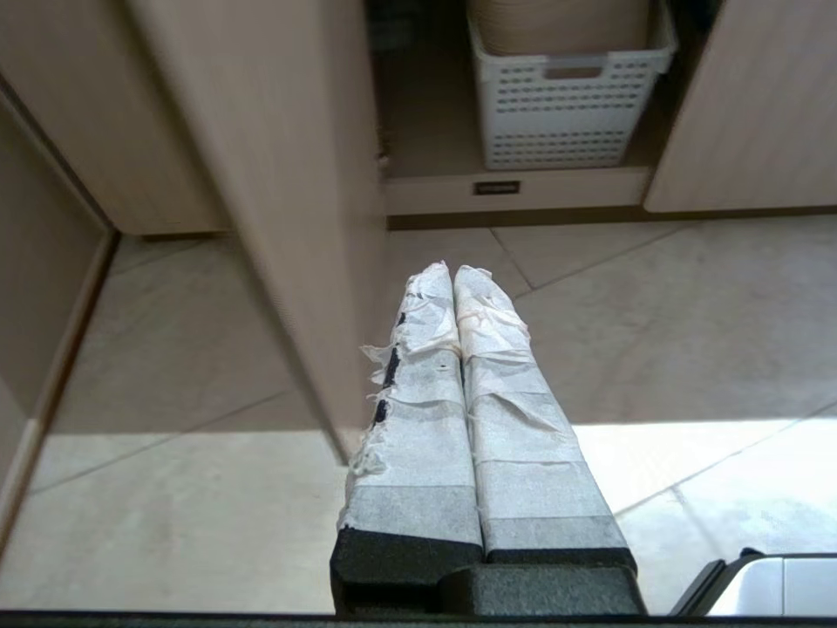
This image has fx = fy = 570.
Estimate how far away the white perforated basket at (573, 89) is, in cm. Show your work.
Real size: about 23.6 cm
Opposite edges: (479, 101), (655, 80)
Size in the image = sqrt((655 - 479)^2 + (101 - 80)^2) = 177 px
Distance = focal length * real size / size in the image = 570 * 23.6 / 177 = 76.0 cm
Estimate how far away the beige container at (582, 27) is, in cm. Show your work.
Real size: about 23.3 cm
Opposite edges: (477, 27), (647, 27)
Size in the image = 647 - 477 = 170 px
Distance = focal length * real size / size in the image = 570 * 23.3 / 170 = 78.1 cm
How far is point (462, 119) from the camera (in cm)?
95.2
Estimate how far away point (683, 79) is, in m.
0.726
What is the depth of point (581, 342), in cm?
81.1
